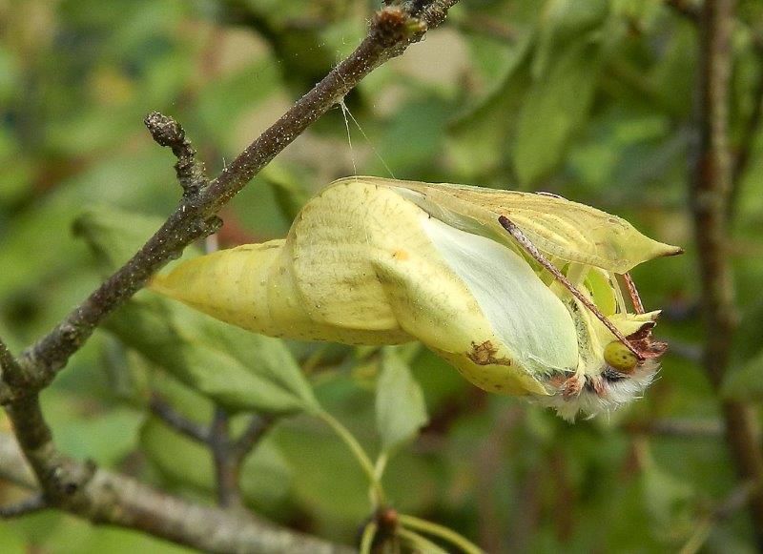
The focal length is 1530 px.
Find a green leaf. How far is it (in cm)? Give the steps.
Position in the image: (195, 335)
Endpoints: (74, 226), (298, 411)
Size in pixels = √((298 − 74)² + (411 − 226)²) = 291 px
Real size ≈ 1.8 cm
Depth = focal length × real size ÷ size in pixels = 1530 × 1.8 ÷ 291 = 9.5 cm
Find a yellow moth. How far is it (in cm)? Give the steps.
Position in the image: (448, 287)
Endpoints: (158, 276), (658, 314)
Size in pixels = √((658 − 158)² + (314 − 276)²) = 501 px
Real size ≈ 2.4 cm
Depth = focal length × real size ÷ size in pixels = 1530 × 2.4 ÷ 501 = 7.3 cm
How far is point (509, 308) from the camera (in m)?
0.072
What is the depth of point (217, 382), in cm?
9.2
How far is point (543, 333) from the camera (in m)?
0.072
